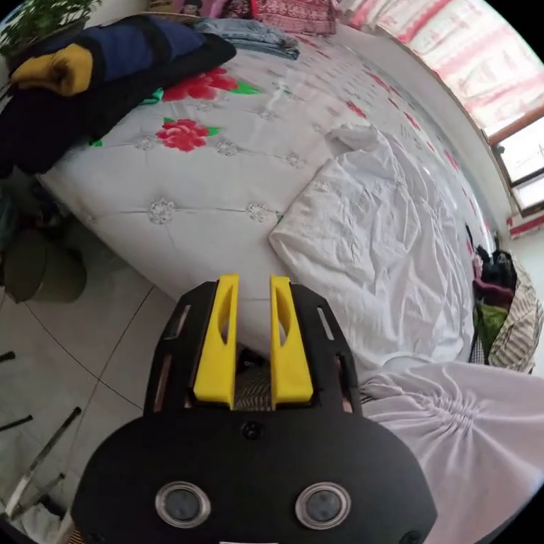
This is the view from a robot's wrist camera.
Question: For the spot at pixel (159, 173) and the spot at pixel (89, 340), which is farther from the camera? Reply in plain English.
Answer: Farther: the spot at pixel (89, 340)

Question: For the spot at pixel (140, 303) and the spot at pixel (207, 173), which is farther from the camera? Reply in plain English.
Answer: Farther: the spot at pixel (140, 303)

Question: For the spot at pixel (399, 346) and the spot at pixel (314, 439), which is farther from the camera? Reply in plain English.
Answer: Farther: the spot at pixel (399, 346)

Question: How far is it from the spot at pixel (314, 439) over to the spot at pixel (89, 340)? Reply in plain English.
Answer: ~137 cm

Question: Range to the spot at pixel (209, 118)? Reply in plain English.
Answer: It's roughly 30 cm from the lens.

